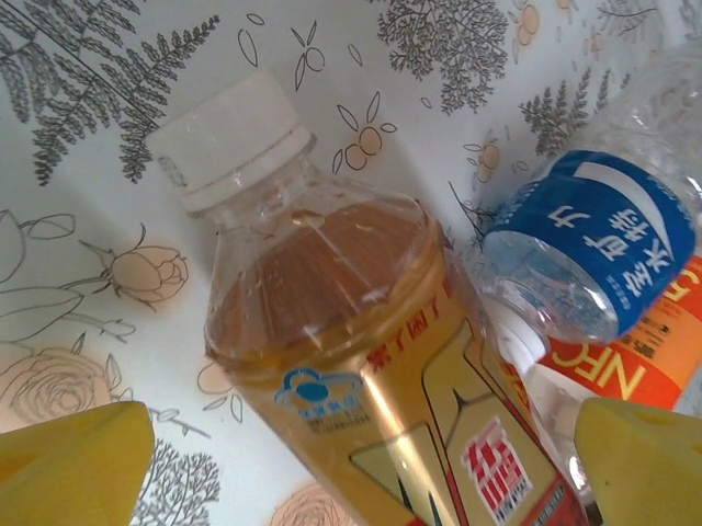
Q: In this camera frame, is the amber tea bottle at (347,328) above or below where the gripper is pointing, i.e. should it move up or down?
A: Up.
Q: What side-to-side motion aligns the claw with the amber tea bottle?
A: 0.003 m to the left.
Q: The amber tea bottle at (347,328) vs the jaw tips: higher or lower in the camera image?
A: Higher.
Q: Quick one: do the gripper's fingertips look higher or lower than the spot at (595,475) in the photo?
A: Higher.
